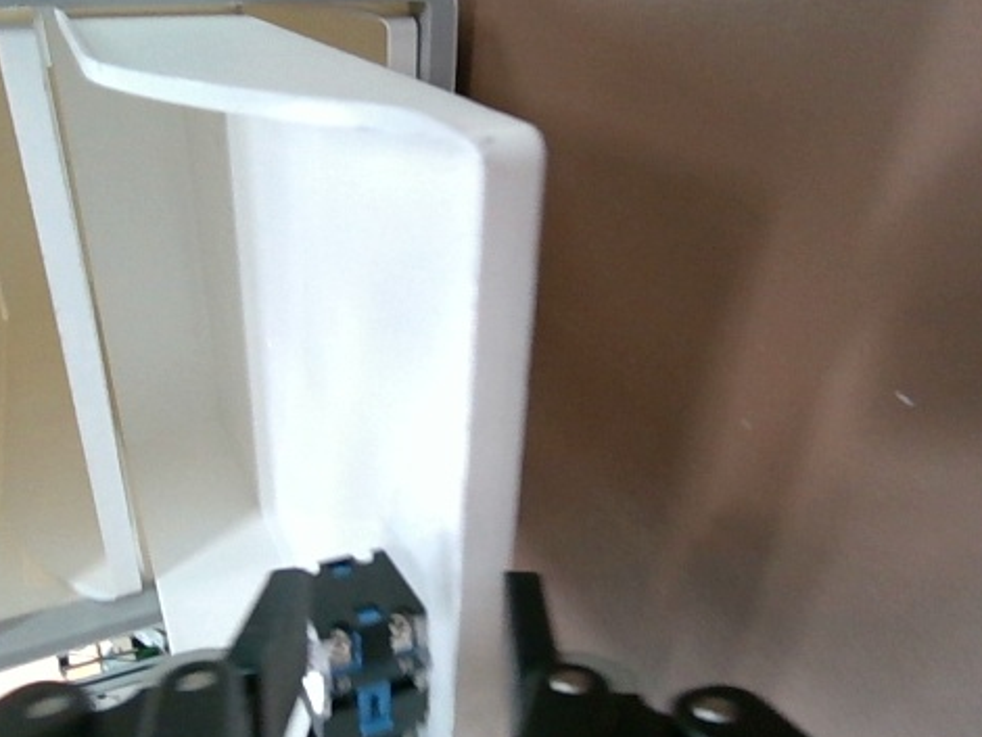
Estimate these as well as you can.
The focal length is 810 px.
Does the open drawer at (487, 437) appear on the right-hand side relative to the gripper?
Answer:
yes
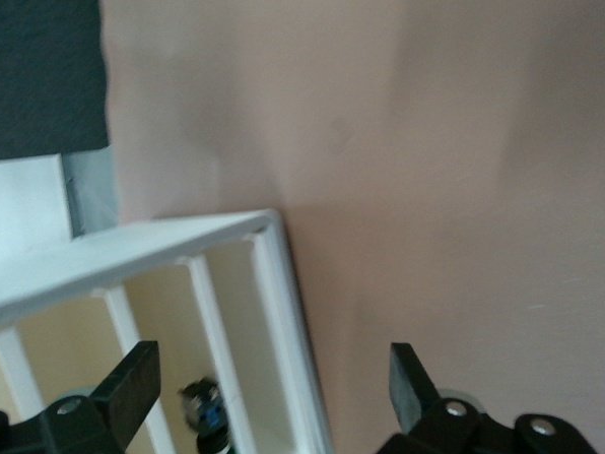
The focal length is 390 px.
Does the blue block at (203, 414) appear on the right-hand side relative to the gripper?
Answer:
no
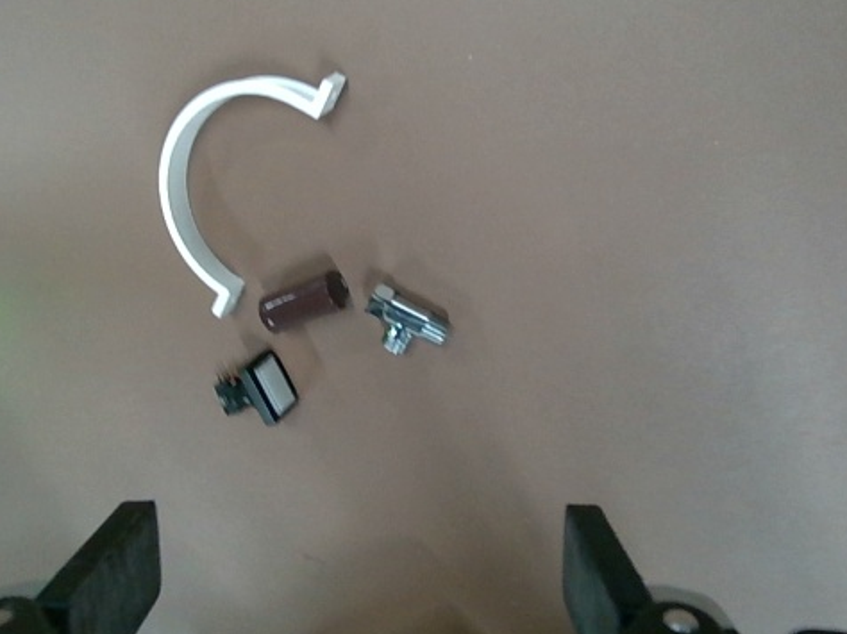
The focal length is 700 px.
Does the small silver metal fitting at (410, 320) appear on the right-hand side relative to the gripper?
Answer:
yes
